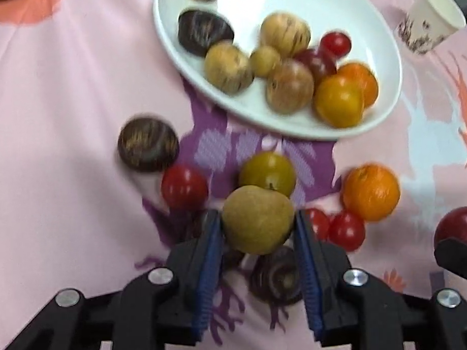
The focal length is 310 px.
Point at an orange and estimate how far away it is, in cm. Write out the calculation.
Pixel: (371, 193)
Endpoints: (357, 214), (386, 167)
Apparent span = √((386 - 357)² + (214 - 167)²) = 55 px
Real span ≈ 4.1 cm
Distance = focal length · real span / apparent span = 310 · 4.1 / 55 = 23.1 cm
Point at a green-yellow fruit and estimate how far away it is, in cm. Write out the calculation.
Pixel: (257, 218)
Endpoints: (221, 211), (290, 230)
Apparent span = √((290 - 221)² + (230 - 211)²) = 72 px
Real span ≈ 2.7 cm
Distance = focal length · real span / apparent span = 310 · 2.7 / 72 = 11.6 cm
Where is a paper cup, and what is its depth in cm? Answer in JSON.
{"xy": [435, 16], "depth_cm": 30.3}
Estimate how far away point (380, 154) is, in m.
0.284
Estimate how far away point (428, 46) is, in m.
0.346
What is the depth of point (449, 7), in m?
0.329
